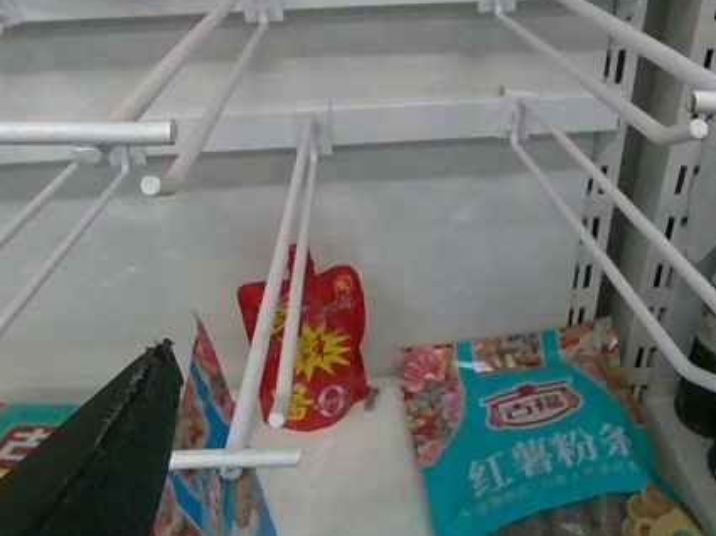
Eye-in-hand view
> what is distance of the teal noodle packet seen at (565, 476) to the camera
48 cm
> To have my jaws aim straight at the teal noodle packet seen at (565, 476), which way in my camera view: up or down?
down
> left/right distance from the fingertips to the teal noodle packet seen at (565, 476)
11 cm to the right
